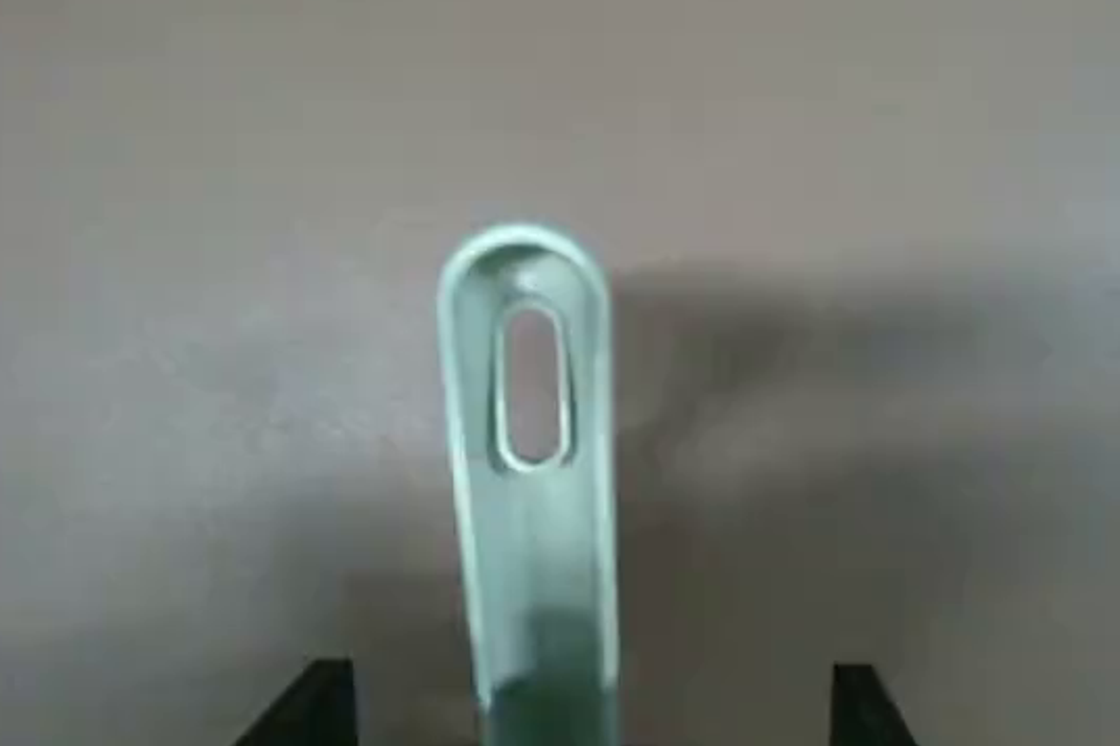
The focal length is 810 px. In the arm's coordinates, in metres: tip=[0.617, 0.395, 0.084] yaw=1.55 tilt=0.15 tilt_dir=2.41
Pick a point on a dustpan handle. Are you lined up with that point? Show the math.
Dustpan handle: pixel (533, 521)
Where the gripper would land: (595, 648)
Error right in the picture ≈ -0.014 m
Error up in the picture ≈ 0.028 m
Picture right, in the arm's axes = (cos(yaw), sin(yaw)) = (cos(1.55), sin(1.55)) = (0.021, 1.000)
Picture up, in the arm's axes = (-sin(yaw), cos(yaw)) = (-1.000, 0.021)
Move = error right × picture right + error up × picture up = -0.014 × (0.021, 1.000) + 0.028 × (-1.000, 0.021) = (-0.028, -0.013) m
New position = tip + move = (0.617, 0.395) + (-0.028, -0.013) = (0.589, 0.382) m
Length of the move = √((-0.028)² + (-0.013)²) = 0.031 m
Lined up (within 0.02 m)? 0.031 ≥ 0.02, so no
